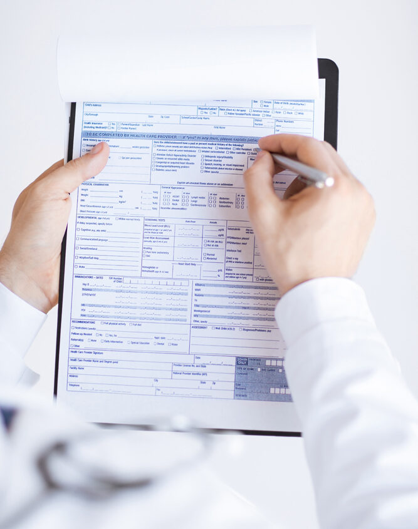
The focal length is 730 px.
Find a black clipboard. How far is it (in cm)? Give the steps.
Pixel: (329, 137)
Edges: (54, 394), (336, 65)
Size in pixels = √((336 − 54)² + (394 − 65)²) = 433 px
Actual size ≈ 37.1 cm
Depth = focal length × actual size ÷ size in pixels = 730 × 37.1 ÷ 433 = 62.5 cm
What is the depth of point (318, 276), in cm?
52.4
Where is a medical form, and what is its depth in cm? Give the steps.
Pixel: (174, 266)
Edges: (164, 414), (184, 103)
Size in pixels = √((184 − 164)² + (414 − 103)²) = 312 px
Actual size ≈ 26.8 cm
Depth = focal length × actual size ÷ size in pixels = 730 × 26.8 ÷ 312 = 62.7 cm
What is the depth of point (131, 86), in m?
0.60
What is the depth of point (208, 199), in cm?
62.7
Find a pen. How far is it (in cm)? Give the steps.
Pixel: (304, 171)
Edges: (256, 148), (331, 185)
Size in pixels = √((331 − 256)² + (185 − 148)²) = 84 px
Actual size ≈ 6.3 cm
Depth = focal length × actual size ÷ size in pixels = 730 × 6.3 ÷ 84 = 54.8 cm
